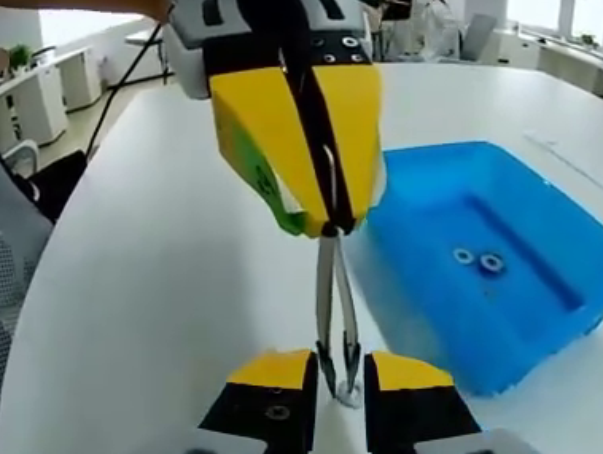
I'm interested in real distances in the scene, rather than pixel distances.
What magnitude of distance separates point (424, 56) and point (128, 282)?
83.64 inches

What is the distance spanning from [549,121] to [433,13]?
174.5cm

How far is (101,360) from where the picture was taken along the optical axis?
15.8 cm

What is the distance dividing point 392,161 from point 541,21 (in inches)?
224.12

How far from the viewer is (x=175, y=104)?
0.512 m

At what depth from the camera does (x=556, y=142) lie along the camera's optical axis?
0.362 metres

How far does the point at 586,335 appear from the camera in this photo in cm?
14.5

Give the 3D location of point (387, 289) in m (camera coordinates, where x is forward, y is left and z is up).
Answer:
(0.197, -0.051, -0.038)

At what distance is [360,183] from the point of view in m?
0.080

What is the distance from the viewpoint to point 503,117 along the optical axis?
1.422 feet

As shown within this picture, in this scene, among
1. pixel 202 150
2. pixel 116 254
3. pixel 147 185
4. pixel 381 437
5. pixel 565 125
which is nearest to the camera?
pixel 381 437

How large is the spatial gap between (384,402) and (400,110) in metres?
0.438

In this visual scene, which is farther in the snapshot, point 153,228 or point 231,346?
point 153,228

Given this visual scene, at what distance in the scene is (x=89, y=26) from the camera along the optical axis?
3.105 metres

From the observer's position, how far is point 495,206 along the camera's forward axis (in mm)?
238

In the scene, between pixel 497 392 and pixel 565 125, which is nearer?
pixel 497 392

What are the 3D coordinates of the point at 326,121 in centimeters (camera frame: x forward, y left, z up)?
(8.7, -0.6, 2.8)

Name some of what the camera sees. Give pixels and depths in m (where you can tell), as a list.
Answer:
- tweezers (339,308)
- container (581,274): 0.161 m
